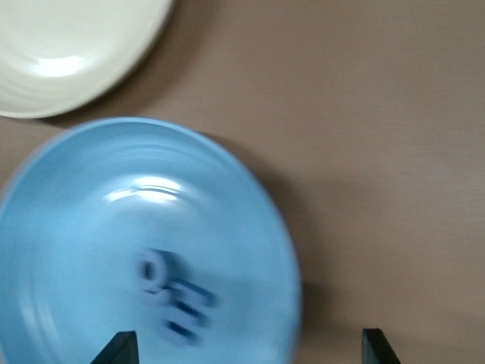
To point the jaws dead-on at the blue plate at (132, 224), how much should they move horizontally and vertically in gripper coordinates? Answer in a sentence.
To center the blue plate at (132, 224) on the tool axis, the gripper moves 3.2 inches to the left and 1.3 inches up.
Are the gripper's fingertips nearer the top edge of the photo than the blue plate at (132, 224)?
No.
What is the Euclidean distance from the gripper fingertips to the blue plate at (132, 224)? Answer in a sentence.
The fingertips are 4.8 inches from the blue plate at (132, 224).
